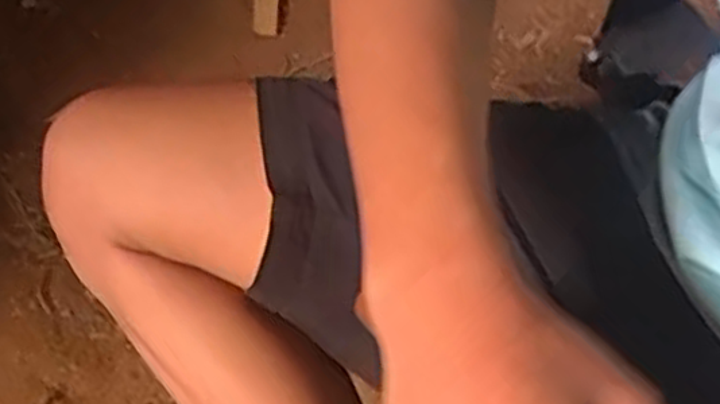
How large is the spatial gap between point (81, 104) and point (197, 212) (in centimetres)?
9.1

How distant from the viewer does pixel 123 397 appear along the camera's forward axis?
2.107ft

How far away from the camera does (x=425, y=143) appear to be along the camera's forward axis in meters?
0.34

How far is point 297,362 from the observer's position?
19.51 inches

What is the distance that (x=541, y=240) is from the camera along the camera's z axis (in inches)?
17.14

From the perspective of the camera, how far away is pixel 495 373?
285mm

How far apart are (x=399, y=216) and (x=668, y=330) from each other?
5.91 inches

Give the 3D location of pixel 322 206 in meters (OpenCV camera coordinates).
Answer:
(-0.020, 0.003, 0.457)

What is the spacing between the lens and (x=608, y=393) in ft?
0.95

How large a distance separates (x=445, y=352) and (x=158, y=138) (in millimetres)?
258

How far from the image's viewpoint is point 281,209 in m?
0.46

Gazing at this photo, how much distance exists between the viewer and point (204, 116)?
19.88 inches

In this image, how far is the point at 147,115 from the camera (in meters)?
0.50

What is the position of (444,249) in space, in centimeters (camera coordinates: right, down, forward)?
(2.8, 1.6, 31.0)

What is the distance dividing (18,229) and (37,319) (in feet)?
0.34

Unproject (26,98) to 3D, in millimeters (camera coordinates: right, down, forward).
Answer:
(-346, -108, 899)

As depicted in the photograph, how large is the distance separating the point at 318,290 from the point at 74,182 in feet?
0.49
